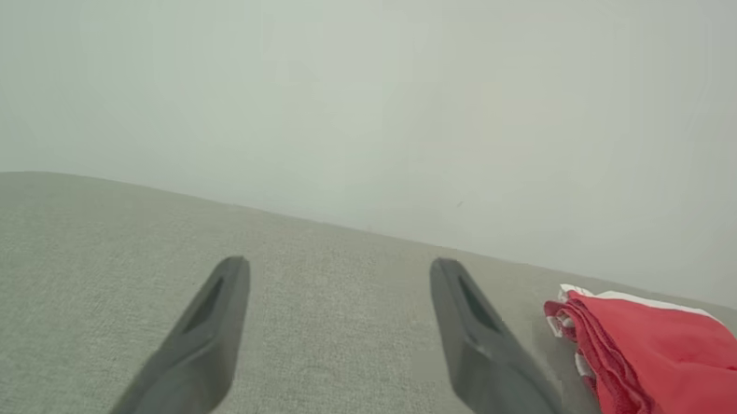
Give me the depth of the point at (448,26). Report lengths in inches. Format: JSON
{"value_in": 24.3}
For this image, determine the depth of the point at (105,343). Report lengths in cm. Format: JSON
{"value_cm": 24.6}
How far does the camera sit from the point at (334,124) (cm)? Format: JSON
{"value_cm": 64.6}
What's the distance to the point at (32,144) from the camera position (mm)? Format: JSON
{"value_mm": 607}
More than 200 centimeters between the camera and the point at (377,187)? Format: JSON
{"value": false}
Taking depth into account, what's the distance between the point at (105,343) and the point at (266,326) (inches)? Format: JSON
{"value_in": 3.9}
